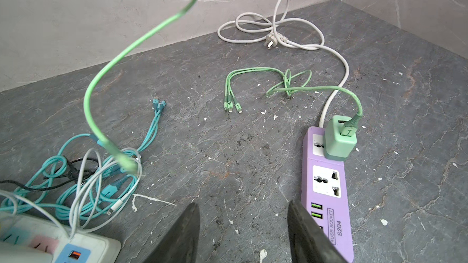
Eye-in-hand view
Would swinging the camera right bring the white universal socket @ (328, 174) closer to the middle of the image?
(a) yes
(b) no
a
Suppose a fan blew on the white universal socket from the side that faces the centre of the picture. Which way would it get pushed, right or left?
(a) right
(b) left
a
